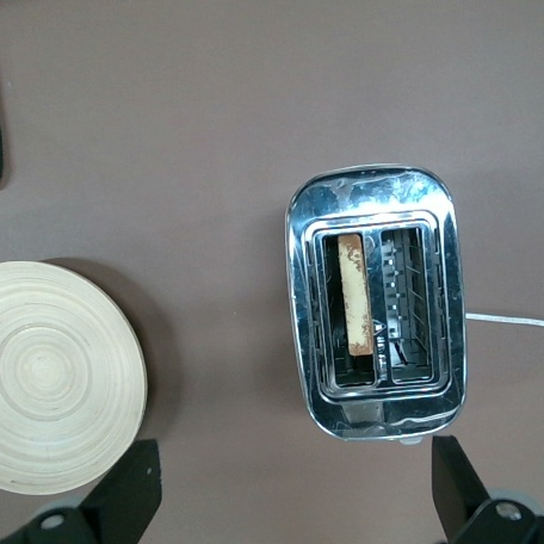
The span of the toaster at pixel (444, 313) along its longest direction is 249 mm.
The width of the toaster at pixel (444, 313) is 156 mm.
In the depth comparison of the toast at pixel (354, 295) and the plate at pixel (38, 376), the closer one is the toast.
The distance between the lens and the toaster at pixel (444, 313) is 418 mm.
